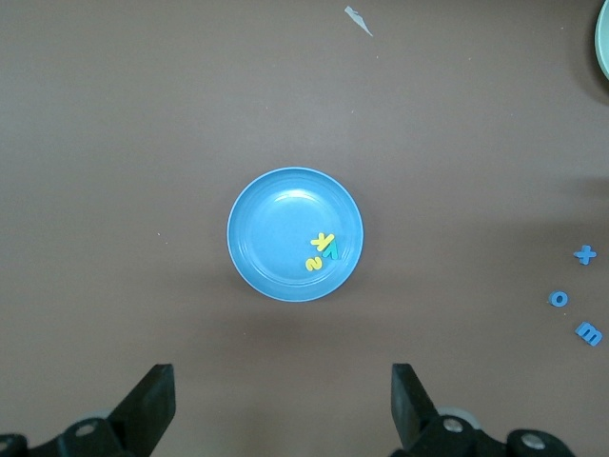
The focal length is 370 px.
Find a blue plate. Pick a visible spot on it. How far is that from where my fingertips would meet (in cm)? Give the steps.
Where the fingertips would meet: at (284, 372), depth: about 16.4 cm
Blue plate: at (286, 216), depth: about 55.0 cm
Forward = object depth - fingertip depth = 55.0 - 16.4 = 38.6 cm
Right of the fingertips: about -2.0 cm
Down from the fingertips: about -8.6 cm
Straight-line distance = sqrt(forward^2 + right^2 + down^2) = sqrt(38.6^2 + (-2.0)^2 + (-8.6)^2) = 39.6 cm
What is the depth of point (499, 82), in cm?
53.4
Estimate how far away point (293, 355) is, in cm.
58.1
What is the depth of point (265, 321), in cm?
57.4
